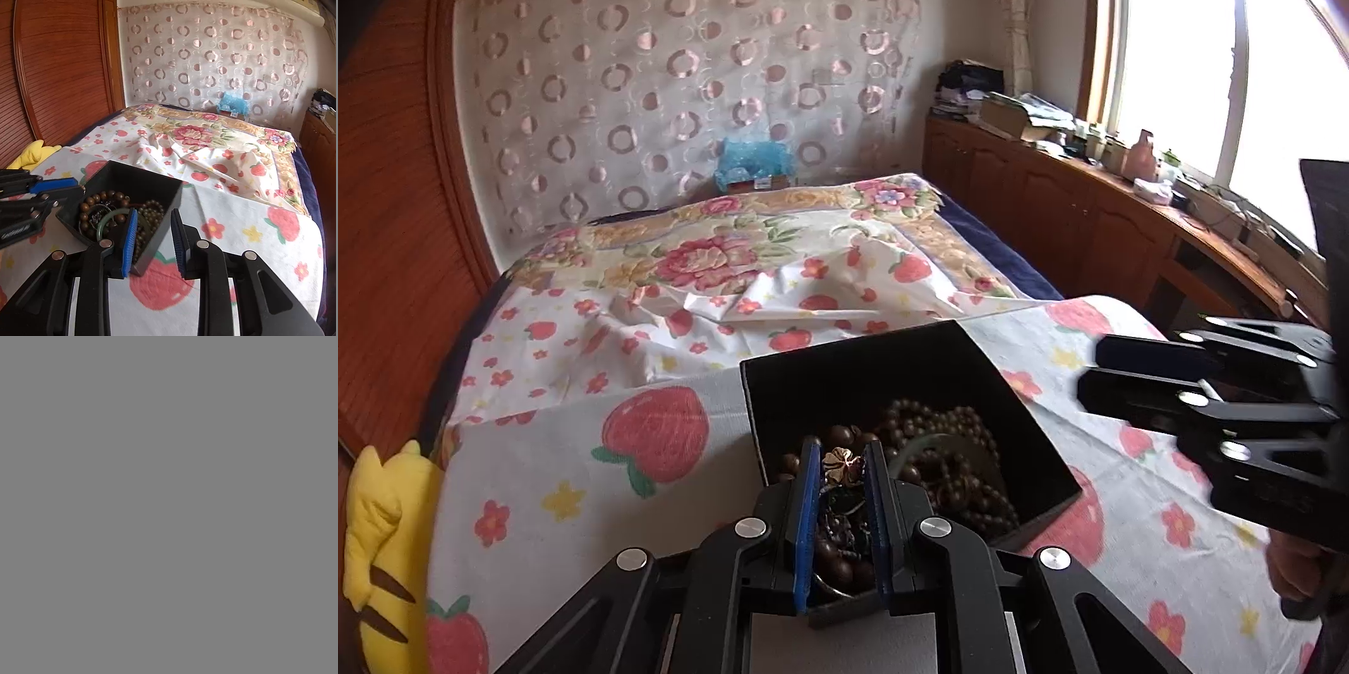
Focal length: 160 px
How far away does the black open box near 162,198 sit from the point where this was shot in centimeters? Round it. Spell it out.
Twenty-three centimetres.
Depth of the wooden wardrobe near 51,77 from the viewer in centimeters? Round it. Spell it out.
Sixty-three centimetres.
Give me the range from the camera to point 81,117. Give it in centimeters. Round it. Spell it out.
Ninety-eight centimetres.
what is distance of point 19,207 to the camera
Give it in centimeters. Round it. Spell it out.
Nine centimetres.
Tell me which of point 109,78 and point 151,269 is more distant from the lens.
Point 109,78.
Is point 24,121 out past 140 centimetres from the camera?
No.
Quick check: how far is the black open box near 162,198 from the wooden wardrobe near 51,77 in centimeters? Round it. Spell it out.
Ninety-seven centimetres.
